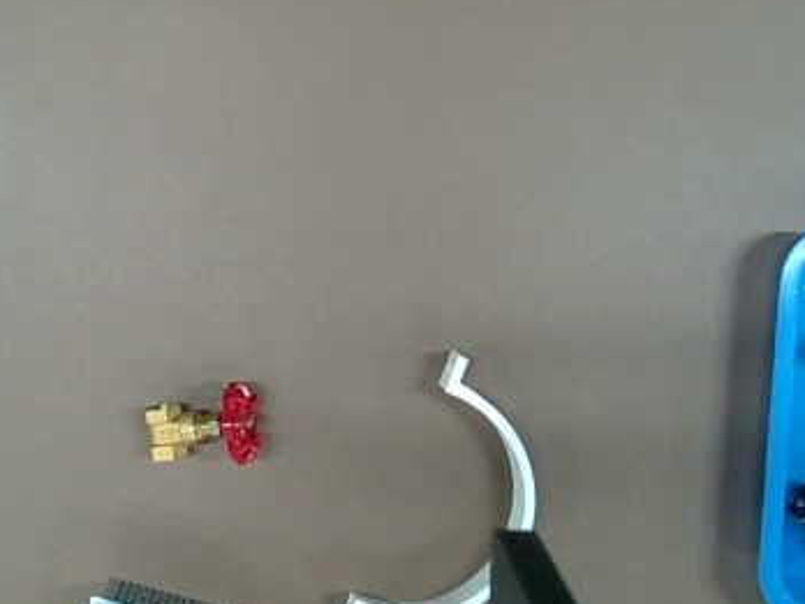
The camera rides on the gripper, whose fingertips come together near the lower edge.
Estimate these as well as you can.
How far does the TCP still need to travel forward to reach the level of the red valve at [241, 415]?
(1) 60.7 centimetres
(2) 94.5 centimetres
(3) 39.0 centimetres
3
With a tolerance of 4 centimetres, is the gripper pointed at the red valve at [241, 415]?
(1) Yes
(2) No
2
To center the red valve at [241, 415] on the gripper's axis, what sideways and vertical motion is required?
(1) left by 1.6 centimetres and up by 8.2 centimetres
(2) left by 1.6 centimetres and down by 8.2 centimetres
2
